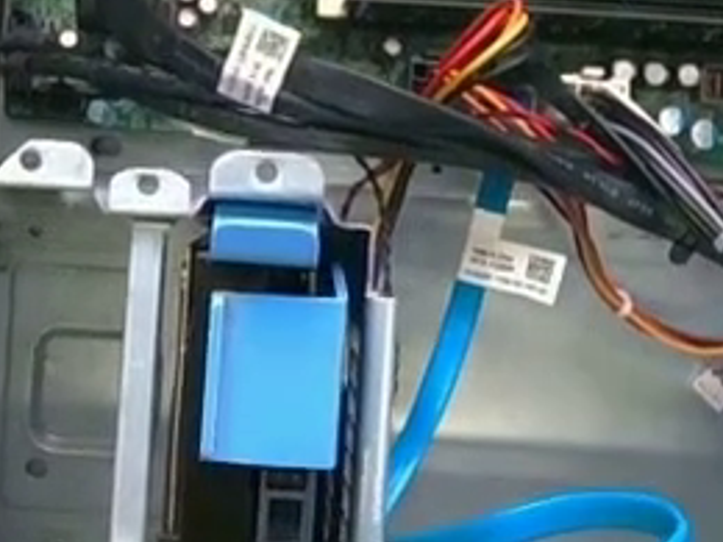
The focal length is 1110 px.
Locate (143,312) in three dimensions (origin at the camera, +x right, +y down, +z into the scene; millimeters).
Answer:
(-34, 6, 172)

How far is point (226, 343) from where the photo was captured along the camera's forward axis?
0.171 meters

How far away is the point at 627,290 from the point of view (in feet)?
1.090

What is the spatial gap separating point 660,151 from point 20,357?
0.187m

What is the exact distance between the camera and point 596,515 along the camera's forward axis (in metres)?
0.228

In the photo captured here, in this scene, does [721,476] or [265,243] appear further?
[721,476]

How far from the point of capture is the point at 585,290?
0.337 meters

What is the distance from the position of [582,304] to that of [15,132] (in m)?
0.174

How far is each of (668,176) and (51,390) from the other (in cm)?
18.2

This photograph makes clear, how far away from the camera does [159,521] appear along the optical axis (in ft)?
0.588

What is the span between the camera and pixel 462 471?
33.8 centimetres

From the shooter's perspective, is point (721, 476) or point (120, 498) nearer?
point (120, 498)

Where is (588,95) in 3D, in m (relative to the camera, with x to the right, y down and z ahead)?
(0.057, -0.045, 0.286)

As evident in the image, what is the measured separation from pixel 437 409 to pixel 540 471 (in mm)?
81

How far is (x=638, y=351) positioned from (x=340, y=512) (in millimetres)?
178

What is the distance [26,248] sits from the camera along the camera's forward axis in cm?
31.9

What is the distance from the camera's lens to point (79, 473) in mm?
324

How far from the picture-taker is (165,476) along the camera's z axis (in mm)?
179

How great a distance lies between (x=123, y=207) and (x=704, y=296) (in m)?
0.217

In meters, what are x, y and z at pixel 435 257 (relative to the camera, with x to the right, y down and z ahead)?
(0.021, -0.005, 0.329)
